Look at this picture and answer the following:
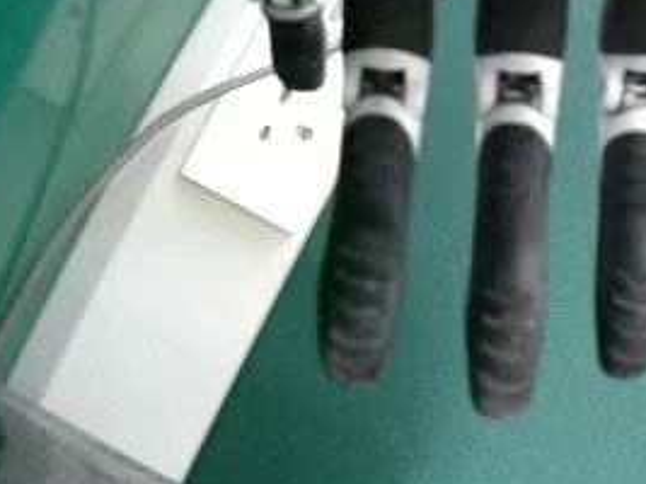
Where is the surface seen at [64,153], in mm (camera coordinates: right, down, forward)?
(-128, -42, 460)

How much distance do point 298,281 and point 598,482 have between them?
0.221m

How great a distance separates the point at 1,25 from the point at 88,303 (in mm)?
224

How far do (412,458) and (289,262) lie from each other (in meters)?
0.138

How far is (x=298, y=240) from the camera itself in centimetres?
56.2

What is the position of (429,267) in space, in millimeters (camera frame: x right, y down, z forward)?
(63, 15, 563)

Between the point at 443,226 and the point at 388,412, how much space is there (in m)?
0.116

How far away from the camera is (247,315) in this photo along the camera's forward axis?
559mm

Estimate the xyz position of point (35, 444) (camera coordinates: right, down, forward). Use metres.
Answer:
(-0.059, 0.042, 0.188)

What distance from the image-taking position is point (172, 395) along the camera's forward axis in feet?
1.823

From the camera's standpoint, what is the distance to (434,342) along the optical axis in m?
0.565

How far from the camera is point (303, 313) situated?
0.563 m

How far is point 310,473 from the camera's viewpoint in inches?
22.09

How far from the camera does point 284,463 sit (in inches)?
22.10

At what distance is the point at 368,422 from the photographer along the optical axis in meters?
0.562

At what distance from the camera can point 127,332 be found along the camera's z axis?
1.798 feet
